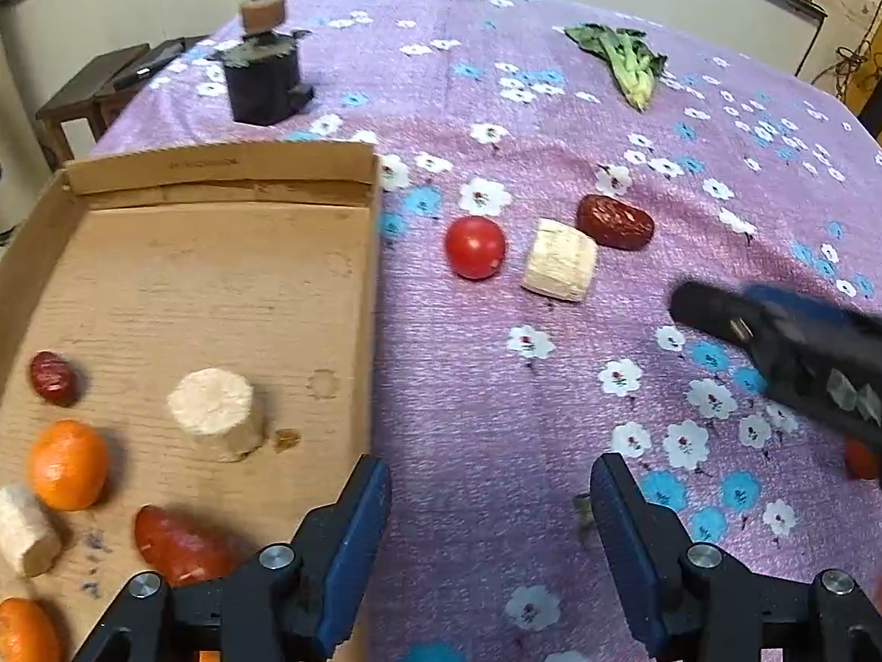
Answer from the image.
[request] For a 7.5 centimeters opening, is the round smooth tomato at (475, 247) narrow enough?
[reply] Yes.
[request] I'd like to know the width of the pale cylinder chunk at (560, 261).
[reply] 3.1 centimeters.
[request] Is the round smooth tomato at (475, 247) or the glossy red fruit at (180, 546) the nearer one?
[reply] The glossy red fruit.
[request] Can you tell how far the larger oblong wrinkled date at (615, 221) is from the camera?
[reply] 23.9 centimeters.
[request] depth of the pale cylinder chunk at (560, 261)
[reply] 21.1 centimeters.
